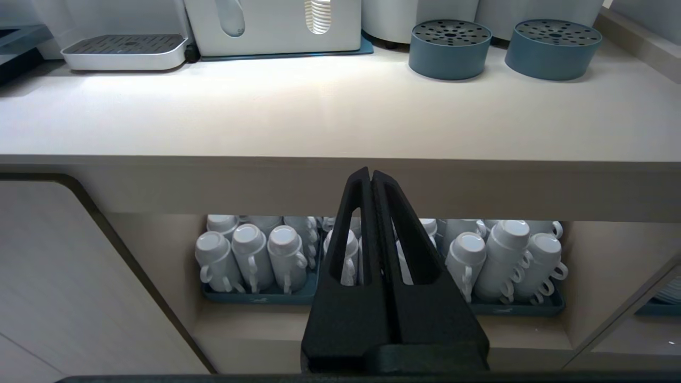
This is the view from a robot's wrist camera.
Please report the distance between the lens and the spot at column 126, row 43. (in centimetres)
=> 59.2
Which is further into the scene, the spot at column 136, row 57 or the spot at column 522, row 307?
=> spot at column 522, row 307
is the camera less than 100 centimetres away from the spot at column 67, row 72
=> yes
Along the viewing direction, how far away is the spot at column 578, row 344? (in centimetres)
=> 70.6
Camera distance of the spot at column 264, row 96? (in centimetres)
=> 49.6
Estimate the camera's range to the spot at column 342, row 161. (in centimetres)
=> 38.4
